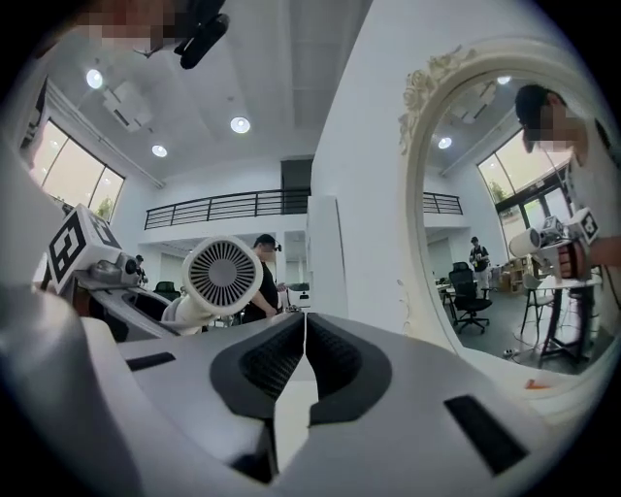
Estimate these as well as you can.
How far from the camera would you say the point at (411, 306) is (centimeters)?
It's about 34.0 centimeters away.
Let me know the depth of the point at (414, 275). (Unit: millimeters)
Estimated at 331 millimeters.
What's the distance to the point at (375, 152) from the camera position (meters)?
Around 0.540 meters.
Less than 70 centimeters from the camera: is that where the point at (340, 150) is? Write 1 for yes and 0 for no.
0
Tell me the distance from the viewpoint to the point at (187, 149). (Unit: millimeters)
Somewhere near 3516 millimeters.
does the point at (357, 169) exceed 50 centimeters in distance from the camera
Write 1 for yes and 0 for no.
1
